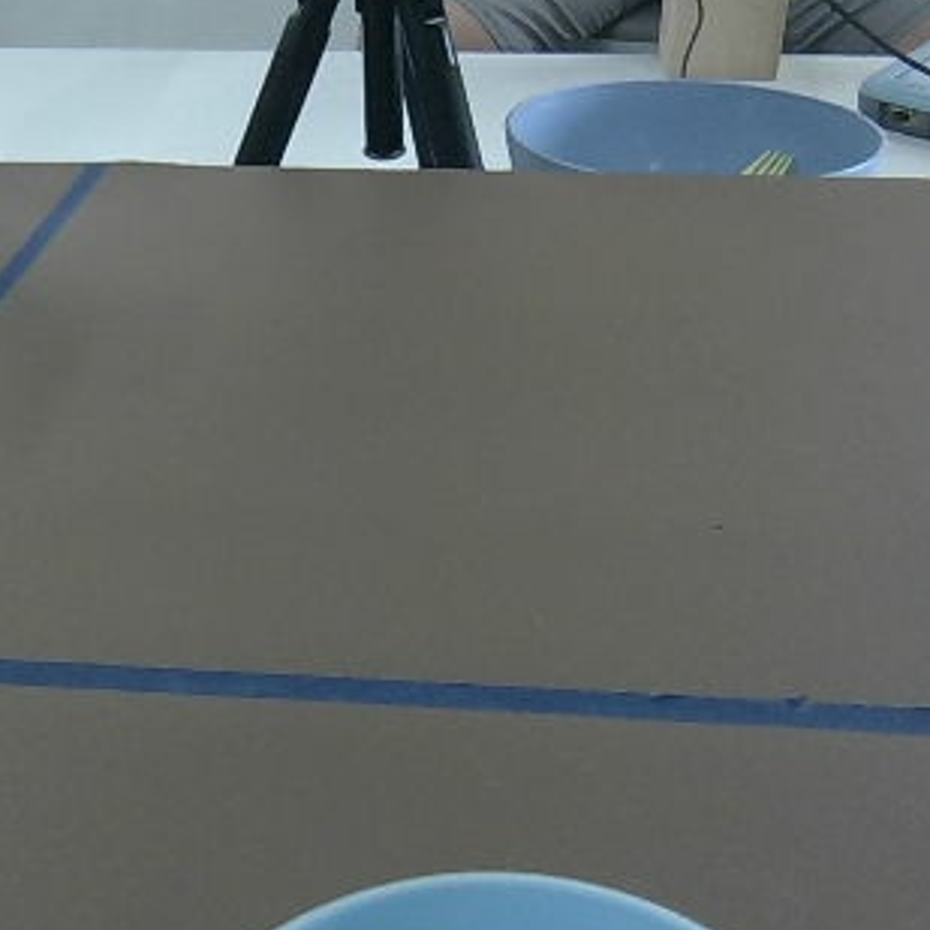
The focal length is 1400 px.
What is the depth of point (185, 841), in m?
0.298
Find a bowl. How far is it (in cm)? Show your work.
Position in the image: (642, 127)
Edge pixels: (507, 127), (877, 127)
Size in pixels = 877 - 507 = 370 px
Actual size ≈ 19.6 cm
Depth = focal length × actual size / size in pixels = 1400 × 19.6 / 370 = 74.2 cm
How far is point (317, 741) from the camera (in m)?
0.323
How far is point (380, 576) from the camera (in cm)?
38.0
